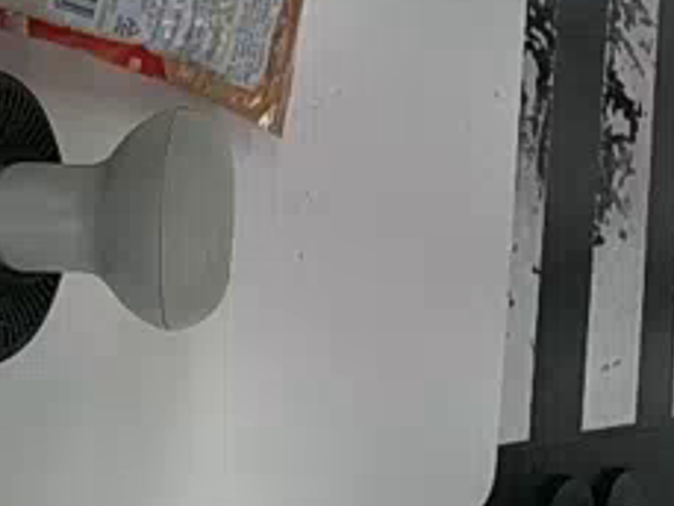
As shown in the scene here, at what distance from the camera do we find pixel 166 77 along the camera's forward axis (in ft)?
0.94

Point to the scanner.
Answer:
[169, 219]

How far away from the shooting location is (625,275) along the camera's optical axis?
7.999ft

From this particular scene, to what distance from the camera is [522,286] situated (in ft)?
6.46

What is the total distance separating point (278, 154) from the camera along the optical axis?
0.36 m

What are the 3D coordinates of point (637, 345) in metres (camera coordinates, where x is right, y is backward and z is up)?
(1.095, -2.531, -0.337)

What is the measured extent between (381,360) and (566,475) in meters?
2.01

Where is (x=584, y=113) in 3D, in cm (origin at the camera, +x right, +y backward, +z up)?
(80.8, -219.7, 46.6)

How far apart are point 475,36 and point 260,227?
0.24m

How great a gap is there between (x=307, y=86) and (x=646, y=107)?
249.6cm

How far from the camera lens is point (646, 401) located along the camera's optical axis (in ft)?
8.53

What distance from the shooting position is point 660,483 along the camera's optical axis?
8.927 feet

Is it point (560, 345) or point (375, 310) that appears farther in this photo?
point (560, 345)

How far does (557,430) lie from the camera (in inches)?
84.37

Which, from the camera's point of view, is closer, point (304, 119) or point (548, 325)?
point (304, 119)

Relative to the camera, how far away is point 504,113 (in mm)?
512

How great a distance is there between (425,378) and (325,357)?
0.324ft

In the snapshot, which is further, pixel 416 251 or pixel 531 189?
pixel 531 189
